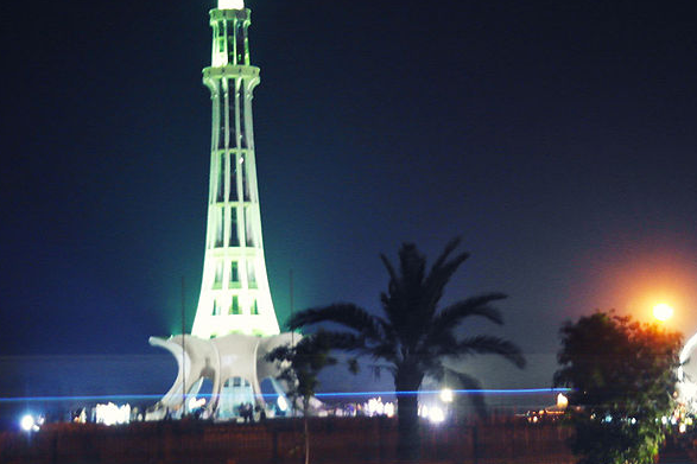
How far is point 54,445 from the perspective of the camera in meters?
24.5

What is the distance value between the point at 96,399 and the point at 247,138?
13.0 m

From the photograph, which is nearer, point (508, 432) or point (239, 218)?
point (508, 432)

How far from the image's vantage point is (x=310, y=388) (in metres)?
22.0

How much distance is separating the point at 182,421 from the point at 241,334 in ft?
50.4

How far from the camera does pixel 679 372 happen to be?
739 inches

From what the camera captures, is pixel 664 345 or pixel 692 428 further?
pixel 692 428

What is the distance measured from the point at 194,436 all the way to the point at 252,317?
65.6 ft

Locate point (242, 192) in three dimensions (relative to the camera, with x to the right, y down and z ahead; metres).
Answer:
(-4.23, -1.56, 49.81)

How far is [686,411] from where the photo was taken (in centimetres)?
1824

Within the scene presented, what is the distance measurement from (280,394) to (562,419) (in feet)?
106

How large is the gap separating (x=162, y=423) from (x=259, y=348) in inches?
902

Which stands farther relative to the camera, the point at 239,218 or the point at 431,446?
the point at 239,218

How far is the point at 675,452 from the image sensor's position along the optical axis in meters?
29.2

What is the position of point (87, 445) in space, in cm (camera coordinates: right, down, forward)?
(-631, 516, 2984)

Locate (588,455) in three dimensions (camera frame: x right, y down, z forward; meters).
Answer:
(3.32, 3.09, 17.12)

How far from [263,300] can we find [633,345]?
34.8m

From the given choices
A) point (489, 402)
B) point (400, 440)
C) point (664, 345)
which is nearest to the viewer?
point (664, 345)

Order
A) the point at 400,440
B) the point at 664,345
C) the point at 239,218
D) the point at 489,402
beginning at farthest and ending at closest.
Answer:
1. the point at 239,218
2. the point at 489,402
3. the point at 400,440
4. the point at 664,345

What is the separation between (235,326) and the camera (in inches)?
1978

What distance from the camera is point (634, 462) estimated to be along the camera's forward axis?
16573mm

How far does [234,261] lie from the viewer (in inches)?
2054

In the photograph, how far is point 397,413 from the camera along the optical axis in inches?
1105
